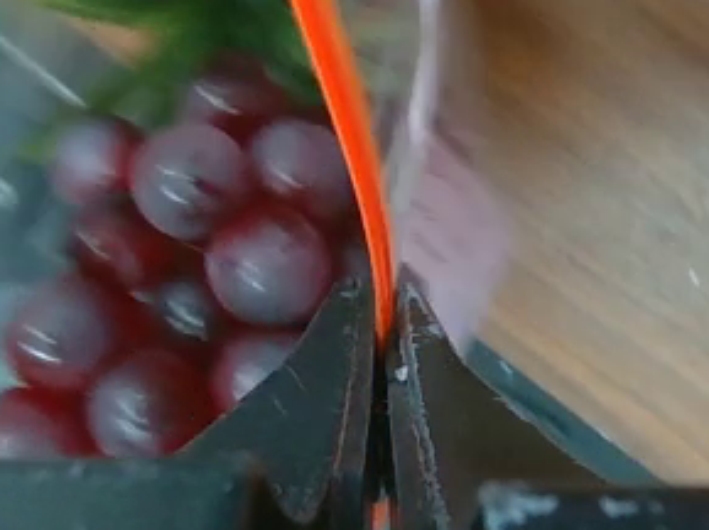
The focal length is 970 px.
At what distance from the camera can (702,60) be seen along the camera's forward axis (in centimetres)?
30.5

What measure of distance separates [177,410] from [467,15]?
0.718 feet

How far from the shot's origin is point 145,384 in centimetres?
16.0

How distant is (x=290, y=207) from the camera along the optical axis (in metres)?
0.173

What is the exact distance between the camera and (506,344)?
366 millimetres

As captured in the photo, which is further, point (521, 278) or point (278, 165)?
point (521, 278)

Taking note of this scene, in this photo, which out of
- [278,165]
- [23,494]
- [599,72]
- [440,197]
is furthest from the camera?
[440,197]

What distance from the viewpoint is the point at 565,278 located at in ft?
1.141

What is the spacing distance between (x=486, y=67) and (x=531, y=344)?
10.4 cm

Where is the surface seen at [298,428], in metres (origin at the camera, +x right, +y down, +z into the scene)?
(-0.005, 0.014, 0.088)

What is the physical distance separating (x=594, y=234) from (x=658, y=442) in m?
0.080

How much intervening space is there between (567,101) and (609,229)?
0.047 metres

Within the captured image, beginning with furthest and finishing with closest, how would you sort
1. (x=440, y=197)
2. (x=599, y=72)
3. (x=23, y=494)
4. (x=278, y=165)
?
(x=440, y=197) → (x=599, y=72) → (x=278, y=165) → (x=23, y=494)

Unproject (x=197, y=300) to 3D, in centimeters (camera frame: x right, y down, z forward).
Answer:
(-2.8, 0.6, 17.3)

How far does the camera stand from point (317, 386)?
10.0cm

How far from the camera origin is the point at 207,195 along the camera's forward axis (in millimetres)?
173

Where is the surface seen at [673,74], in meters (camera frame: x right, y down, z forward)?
(0.105, -0.063, 0.311)

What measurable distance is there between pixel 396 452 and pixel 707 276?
0.271 m

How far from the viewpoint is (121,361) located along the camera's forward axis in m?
0.166

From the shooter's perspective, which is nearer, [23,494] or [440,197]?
[23,494]

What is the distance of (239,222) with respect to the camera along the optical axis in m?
0.171

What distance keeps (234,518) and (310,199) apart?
13.7 centimetres
